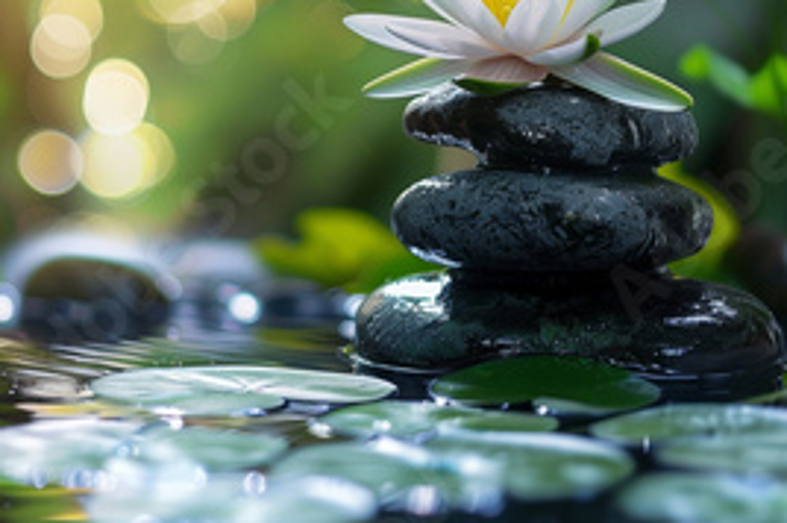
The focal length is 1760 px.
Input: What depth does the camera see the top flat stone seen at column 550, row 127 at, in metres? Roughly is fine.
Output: 0.61 metres
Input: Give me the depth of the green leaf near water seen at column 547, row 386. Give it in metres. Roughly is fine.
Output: 0.56 metres
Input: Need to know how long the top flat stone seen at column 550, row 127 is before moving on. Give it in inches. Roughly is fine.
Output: 4 inches
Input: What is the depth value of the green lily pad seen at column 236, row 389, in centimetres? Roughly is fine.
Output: 57 centimetres
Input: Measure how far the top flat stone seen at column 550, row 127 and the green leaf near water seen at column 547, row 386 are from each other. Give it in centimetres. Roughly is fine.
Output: 10 centimetres
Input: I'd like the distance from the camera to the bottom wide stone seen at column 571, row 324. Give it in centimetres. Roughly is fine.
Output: 61 centimetres
